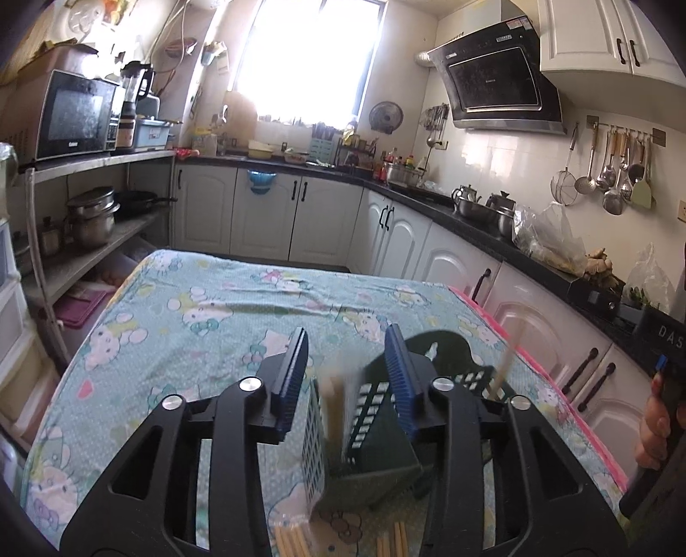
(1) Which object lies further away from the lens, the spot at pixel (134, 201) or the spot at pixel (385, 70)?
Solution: the spot at pixel (385, 70)
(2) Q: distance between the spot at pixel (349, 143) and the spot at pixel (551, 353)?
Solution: about 200.3 centimetres
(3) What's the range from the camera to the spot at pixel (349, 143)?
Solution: about 196.3 centimetres
